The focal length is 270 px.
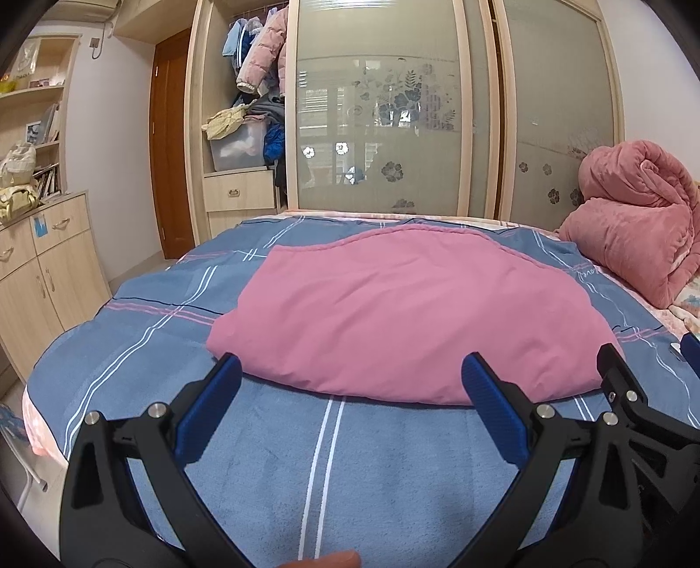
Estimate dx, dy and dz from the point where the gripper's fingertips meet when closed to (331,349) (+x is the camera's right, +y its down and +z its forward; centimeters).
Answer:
(-2.0, 4.1, 14.1)

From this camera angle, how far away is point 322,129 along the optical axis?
1033 millimetres

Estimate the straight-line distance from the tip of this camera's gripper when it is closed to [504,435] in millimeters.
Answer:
84

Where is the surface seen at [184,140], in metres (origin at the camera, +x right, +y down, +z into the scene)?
(-0.863, -0.708, 1.065)

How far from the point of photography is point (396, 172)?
1087mm

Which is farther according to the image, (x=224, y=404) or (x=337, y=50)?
(x=337, y=50)

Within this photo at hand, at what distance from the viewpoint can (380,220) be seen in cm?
100.9

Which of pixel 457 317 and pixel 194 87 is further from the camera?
pixel 194 87

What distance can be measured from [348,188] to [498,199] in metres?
0.709

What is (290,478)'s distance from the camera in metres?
0.176

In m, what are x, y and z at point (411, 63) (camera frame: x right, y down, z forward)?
(0.258, -0.917, 0.857)

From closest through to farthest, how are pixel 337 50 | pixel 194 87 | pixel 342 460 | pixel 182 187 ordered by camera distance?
pixel 342 460 → pixel 337 50 → pixel 194 87 → pixel 182 187

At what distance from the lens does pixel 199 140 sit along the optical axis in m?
1.133

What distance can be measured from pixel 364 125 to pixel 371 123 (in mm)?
31

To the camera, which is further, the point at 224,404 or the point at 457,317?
the point at 457,317

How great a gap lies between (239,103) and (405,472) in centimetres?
186.1

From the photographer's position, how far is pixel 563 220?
1.043 metres

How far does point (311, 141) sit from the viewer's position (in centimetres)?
106.0

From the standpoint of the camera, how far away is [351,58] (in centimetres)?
87.3

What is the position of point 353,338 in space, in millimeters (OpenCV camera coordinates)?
(3, 64, 277)

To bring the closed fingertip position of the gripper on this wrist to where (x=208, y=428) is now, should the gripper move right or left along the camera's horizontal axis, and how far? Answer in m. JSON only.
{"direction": "left", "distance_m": 0.048}

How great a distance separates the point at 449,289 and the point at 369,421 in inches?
7.08

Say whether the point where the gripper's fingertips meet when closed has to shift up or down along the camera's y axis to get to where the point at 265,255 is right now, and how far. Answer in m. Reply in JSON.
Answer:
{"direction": "up", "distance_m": 0.087}

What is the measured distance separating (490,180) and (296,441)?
1.243 m

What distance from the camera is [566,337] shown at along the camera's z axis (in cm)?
24.7

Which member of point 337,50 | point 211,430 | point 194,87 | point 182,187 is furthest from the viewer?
point 182,187

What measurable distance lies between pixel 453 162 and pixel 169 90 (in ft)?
7.039
